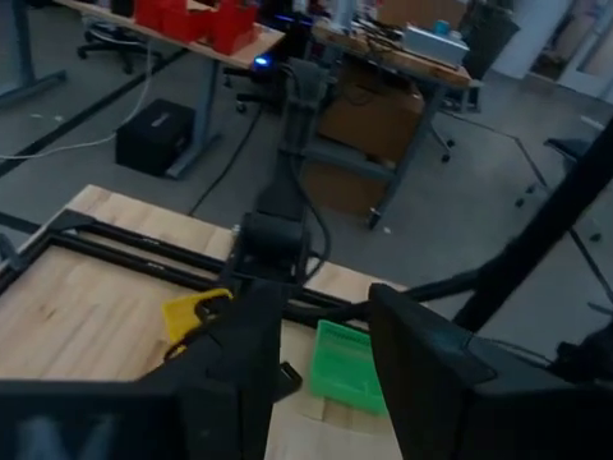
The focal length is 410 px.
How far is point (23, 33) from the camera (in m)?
2.50
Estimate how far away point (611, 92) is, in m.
5.48
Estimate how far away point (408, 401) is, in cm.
8.1
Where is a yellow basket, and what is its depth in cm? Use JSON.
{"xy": [178, 308], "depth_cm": 64.2}
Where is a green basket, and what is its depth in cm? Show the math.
Position in the image: (342, 368)
Edge pixels: (341, 401), (362, 333)
Size in pixels = √((362 − 341)² + (401 − 333)²) = 71 px
True size ≈ 12.1 cm
Depth = focal length × true size ÷ size in pixels = 410 × 12.1 ÷ 71 = 69.9 cm
